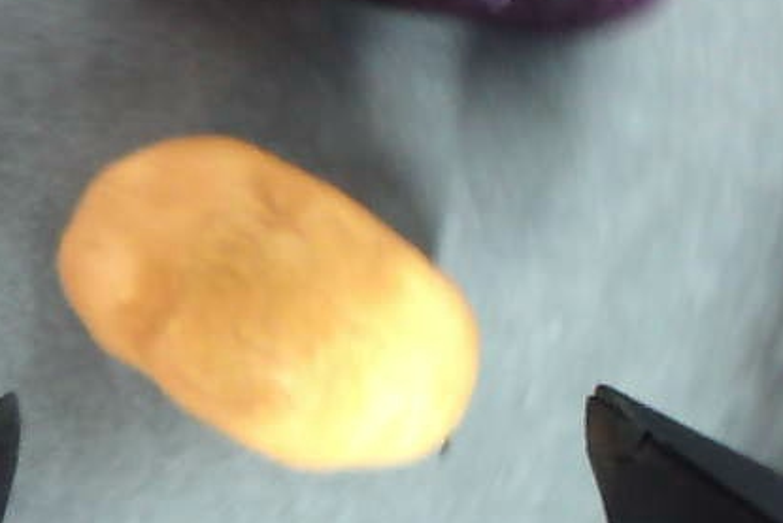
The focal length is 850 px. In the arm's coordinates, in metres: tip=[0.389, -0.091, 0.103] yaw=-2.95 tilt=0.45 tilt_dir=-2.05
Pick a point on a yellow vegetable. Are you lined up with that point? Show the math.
Yellow vegetable: at (297, 327)
Where the gripper would land: (252, 381)
Gap right in the image ≈ 0.008 m
Gap up in the image ≈ 0.011 m
Image right, in the arm's axes = (cos(yaw), sin(yaw)) = (cos(-2.95), sin(-2.95)) = (-0.982, -0.190)
Image up, in the arm's axes = (-sin(yaw), cos(yaw)) = (0.190, -0.982)
Move = gap right · image right + gap up · image up = 0.008 · (-0.982, -0.190) + 0.011 · (0.190, -0.982) = (-0.006, -0.012) m
New position = tip + move = (0.389, -0.091) + (-0.006, -0.012) = (0.383, -0.103) m
Distance to move = √((-0.006)² + (-0.012)²) = 0.013 m
Lined up (within 0.02 m)? 0.013 < 0.02, so yes
